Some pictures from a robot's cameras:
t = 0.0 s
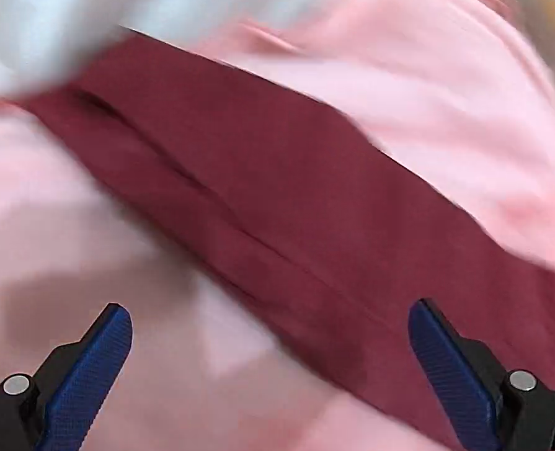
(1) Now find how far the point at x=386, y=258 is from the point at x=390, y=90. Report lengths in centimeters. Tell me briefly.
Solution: 13.5cm or so.
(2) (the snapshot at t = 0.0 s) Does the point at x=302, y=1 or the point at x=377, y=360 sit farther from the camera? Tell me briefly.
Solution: The point at x=302, y=1, I'd say.
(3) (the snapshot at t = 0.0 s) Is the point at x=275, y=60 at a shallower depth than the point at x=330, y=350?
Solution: no
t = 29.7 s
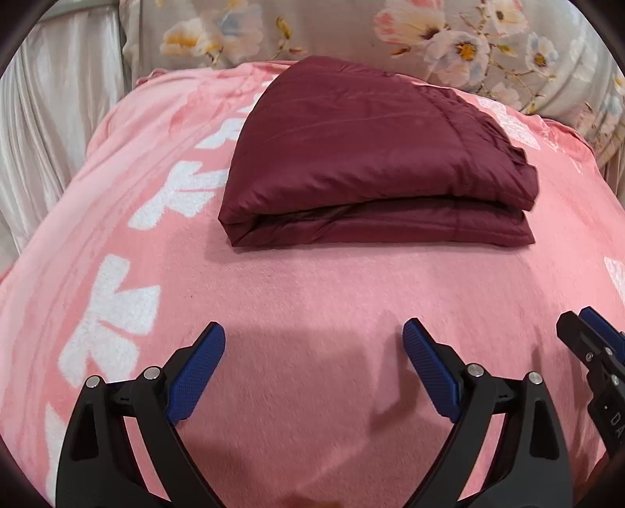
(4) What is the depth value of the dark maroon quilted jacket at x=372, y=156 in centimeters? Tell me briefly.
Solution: Close to 12.1cm.
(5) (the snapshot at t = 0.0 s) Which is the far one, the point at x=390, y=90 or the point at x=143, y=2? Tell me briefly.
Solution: The point at x=390, y=90 lies farther out.
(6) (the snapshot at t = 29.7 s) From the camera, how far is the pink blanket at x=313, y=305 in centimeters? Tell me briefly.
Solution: 13.2cm, roughly.
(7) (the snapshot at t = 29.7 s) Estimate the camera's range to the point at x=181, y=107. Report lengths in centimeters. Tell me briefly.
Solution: Looks like 35.4cm.
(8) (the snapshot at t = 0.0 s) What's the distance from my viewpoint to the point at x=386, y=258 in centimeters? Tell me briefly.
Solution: That's 20.0cm.
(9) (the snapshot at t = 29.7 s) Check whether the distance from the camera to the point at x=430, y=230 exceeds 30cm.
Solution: no
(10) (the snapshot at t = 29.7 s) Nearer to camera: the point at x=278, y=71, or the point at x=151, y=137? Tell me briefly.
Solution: The point at x=151, y=137, it seems.
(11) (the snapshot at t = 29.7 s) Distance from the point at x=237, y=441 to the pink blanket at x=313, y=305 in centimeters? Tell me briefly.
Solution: About 8.5cm, straight-line.
